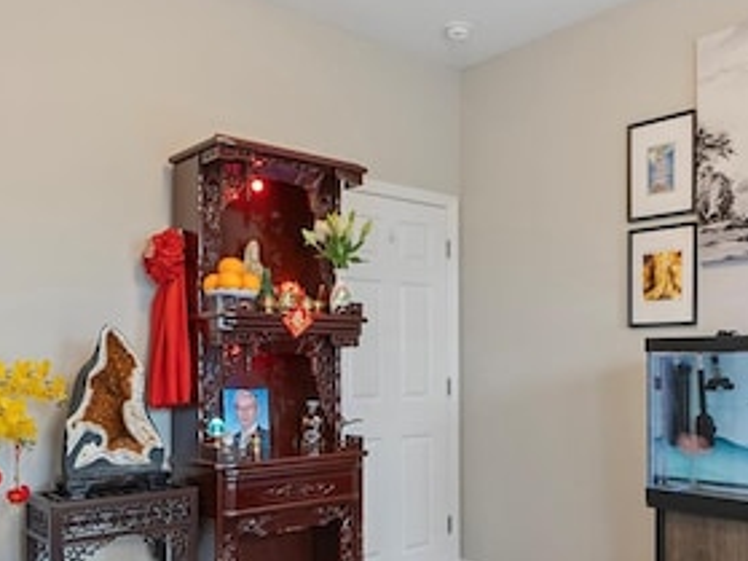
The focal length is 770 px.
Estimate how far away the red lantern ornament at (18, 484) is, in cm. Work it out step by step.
Edge pixels: (26, 443), (16, 505)
Real size ≈ 20.4 cm
Apparent size = sqrt((26 - 16)^2 + (505 - 443)^2) = 63 px
Distance from the camera = focal length * real size / apparent size = 770 * 20.4 / 63 = 249.3 cm
